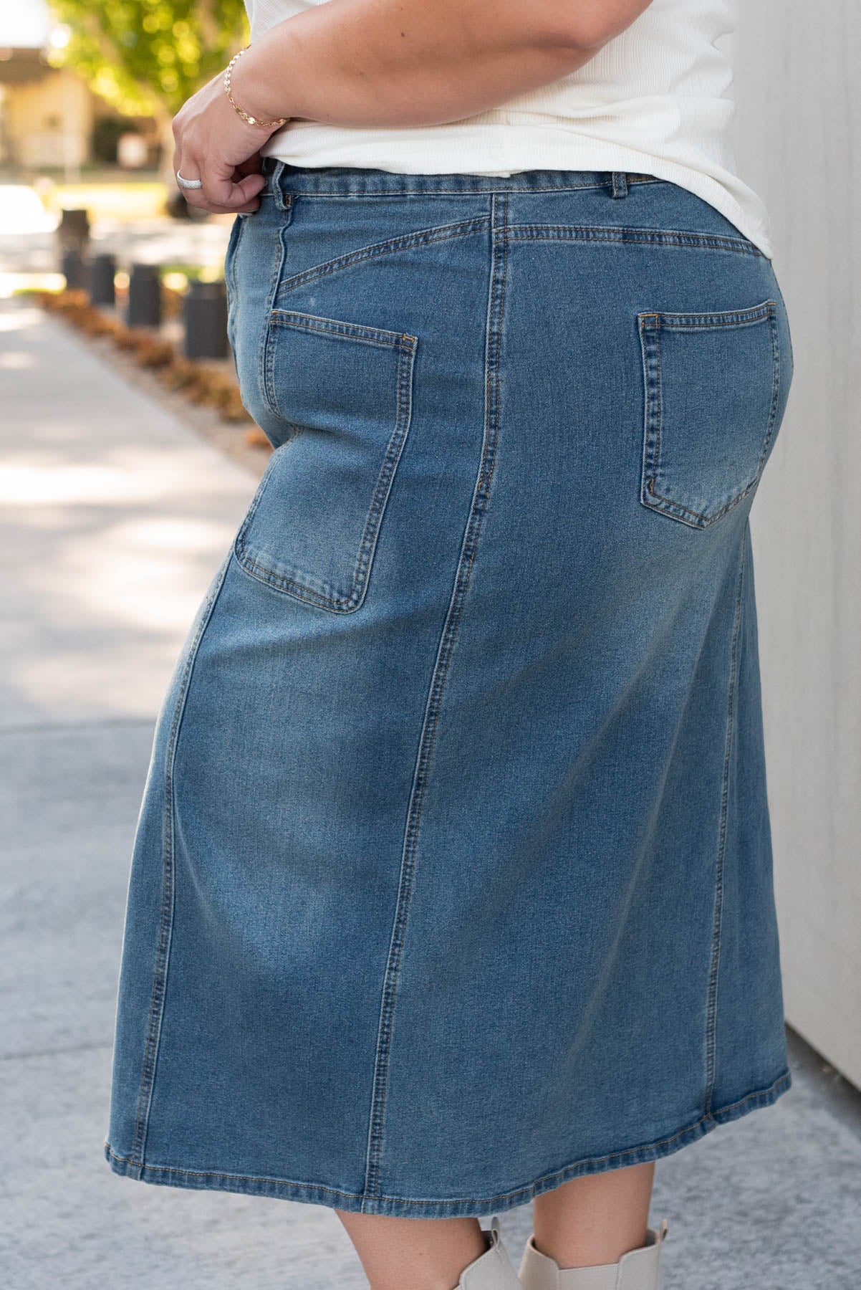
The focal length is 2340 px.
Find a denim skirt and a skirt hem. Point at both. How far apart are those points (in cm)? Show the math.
Denim skirt: at (468, 709), depth ≈ 179.8 cm
Skirt hem: at (445, 1204), depth ≈ 187.7 cm
Difference in the image plane ≈ 39.9 cm
Depth difference = 187.7 - 179.8 = 7.9 cm
Total distance = √(difference in the image plane² + depth difference²) = √(39.9² + 7.9²) = 40.7 cm
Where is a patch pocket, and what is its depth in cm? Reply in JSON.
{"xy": [327, 457], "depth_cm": 178.6}
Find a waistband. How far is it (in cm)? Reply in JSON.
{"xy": [438, 183], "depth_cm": 175.7}
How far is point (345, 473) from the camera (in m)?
1.78
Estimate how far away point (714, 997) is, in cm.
208.2
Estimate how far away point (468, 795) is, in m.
1.83
